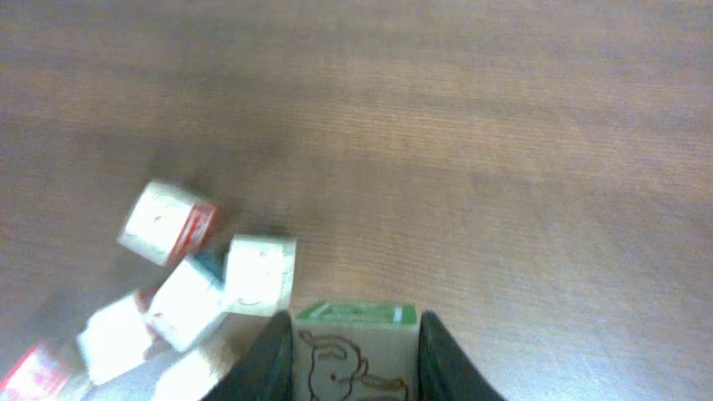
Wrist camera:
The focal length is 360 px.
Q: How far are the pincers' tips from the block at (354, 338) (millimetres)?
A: 16mm, roughly.
